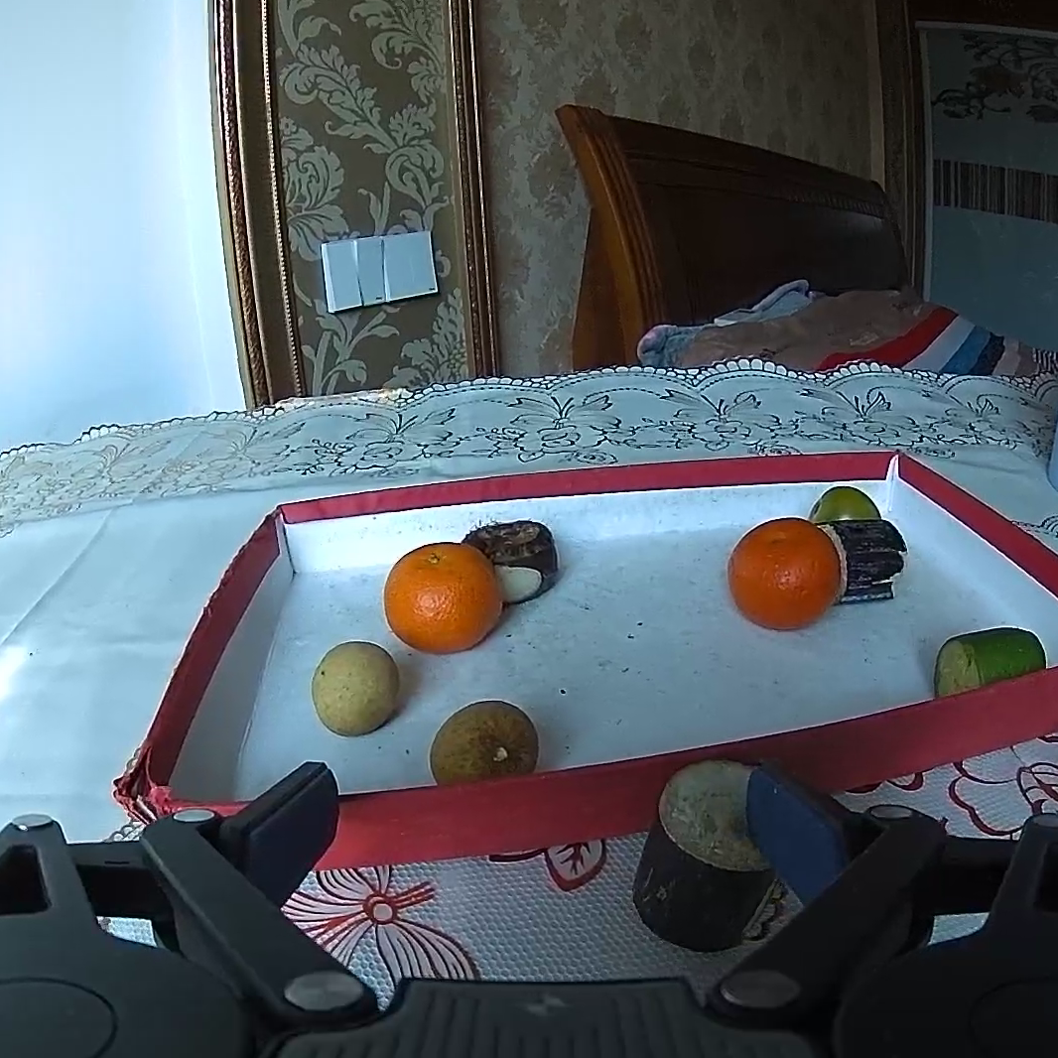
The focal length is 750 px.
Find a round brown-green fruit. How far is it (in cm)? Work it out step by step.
Position in the image: (355, 679)
Opposite edges: (354, 642), (354, 735)
Apparent size = 735 - 642 = 93 px
Real size ≈ 2.9 cm
Depth = focal length * real size / apparent size = 750 * 2.9 / 93 = 23.4 cm
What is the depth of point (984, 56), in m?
2.257
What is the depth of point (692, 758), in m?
0.171
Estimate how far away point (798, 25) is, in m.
1.563
